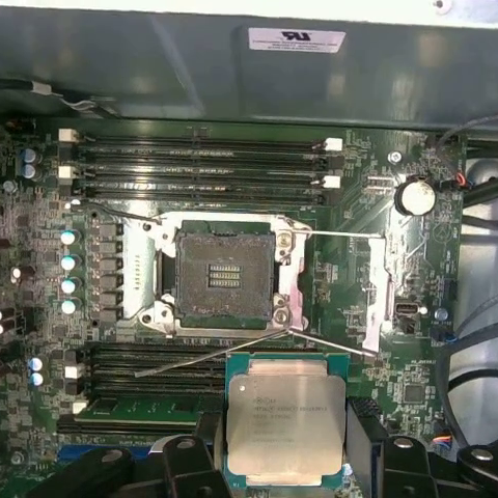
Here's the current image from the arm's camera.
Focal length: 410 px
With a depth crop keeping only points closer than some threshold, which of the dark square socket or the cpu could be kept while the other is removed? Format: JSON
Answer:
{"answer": "the cpu"}
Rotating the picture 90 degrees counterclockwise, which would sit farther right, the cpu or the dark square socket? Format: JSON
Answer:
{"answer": "the cpu"}
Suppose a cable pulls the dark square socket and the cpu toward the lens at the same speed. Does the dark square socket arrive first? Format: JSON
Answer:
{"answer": "no"}
